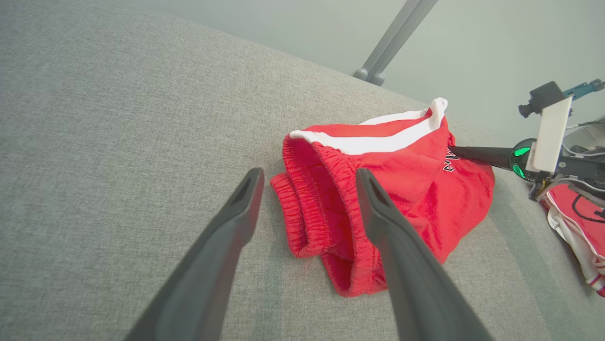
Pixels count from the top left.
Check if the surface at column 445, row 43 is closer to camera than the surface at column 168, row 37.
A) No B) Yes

A

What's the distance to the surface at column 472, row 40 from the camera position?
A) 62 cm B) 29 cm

A

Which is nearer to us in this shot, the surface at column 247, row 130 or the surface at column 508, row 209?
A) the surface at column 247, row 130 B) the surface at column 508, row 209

A

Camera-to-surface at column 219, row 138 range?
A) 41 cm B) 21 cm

B

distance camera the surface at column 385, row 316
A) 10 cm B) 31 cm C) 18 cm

C

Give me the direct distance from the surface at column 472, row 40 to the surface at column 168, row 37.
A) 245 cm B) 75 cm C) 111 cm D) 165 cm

B

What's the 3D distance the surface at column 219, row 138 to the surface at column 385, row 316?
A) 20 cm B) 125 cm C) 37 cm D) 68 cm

A

